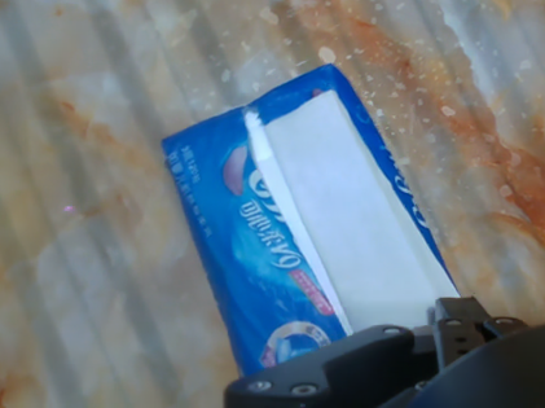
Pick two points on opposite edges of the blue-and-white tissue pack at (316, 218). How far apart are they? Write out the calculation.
Physical size ~ 9.7 cm
Edges: (206, 267), (404, 181)
Size in pixels = sqrt((404 - 206)**2 + (267 - 181)**2) = 216 px
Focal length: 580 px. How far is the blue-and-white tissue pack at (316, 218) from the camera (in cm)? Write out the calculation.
Depth = focal length * physical size / size in pixels = 580 * 9.7 / 216 = 26.0 cm
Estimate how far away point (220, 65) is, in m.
0.318
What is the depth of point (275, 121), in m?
0.257
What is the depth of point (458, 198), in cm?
31.3
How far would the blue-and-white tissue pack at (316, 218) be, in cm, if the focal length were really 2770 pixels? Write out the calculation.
Depth = focal length * physical size / size in pixels = 2770 * 9.7 / 216 = 124.4 cm
